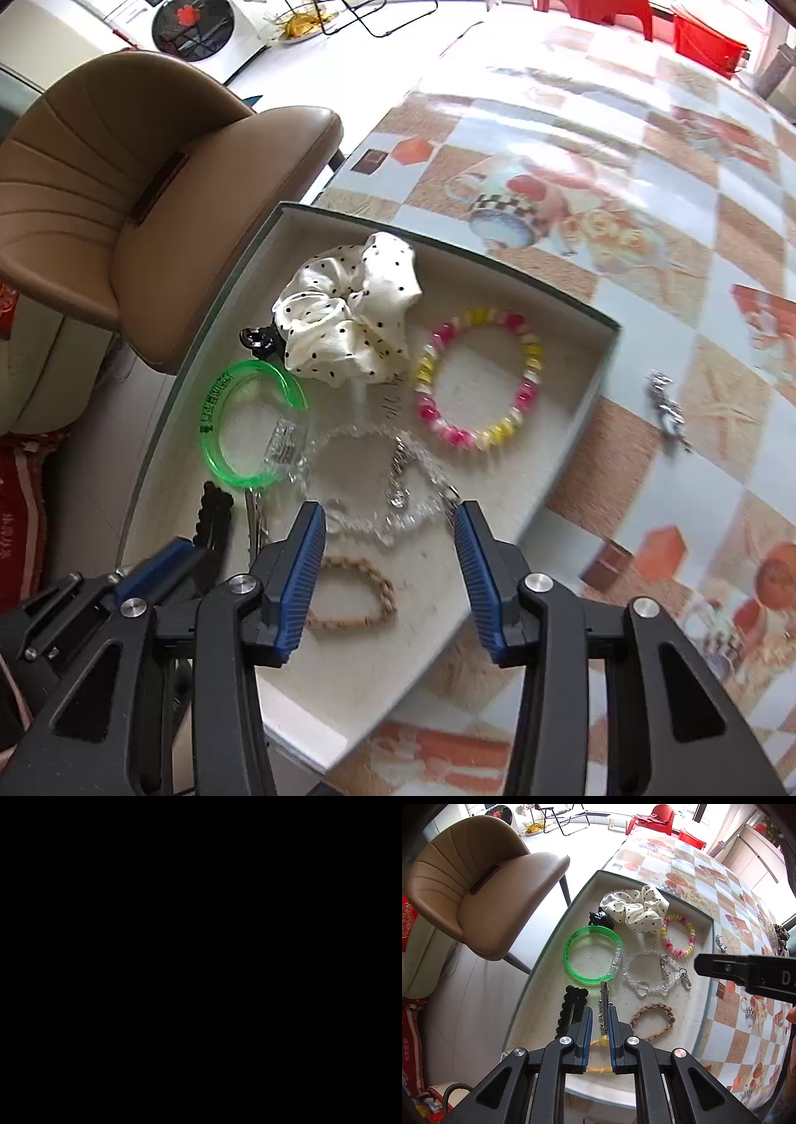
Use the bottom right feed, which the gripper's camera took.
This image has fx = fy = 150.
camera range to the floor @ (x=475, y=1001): 0.724m.
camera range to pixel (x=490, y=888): 0.402m.
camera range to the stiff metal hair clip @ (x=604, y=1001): 0.176m.
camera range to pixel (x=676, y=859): 0.284m.
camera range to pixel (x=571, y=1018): 0.173m.
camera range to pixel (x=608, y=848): 1.122m.
